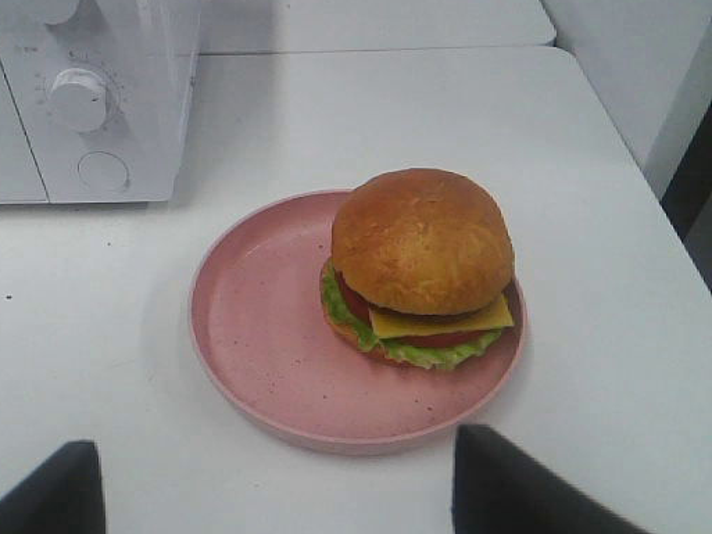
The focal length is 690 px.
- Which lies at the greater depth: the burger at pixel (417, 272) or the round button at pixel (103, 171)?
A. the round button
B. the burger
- A. the round button
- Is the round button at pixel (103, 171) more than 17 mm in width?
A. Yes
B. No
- A. Yes
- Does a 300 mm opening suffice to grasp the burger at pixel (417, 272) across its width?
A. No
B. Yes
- B. Yes
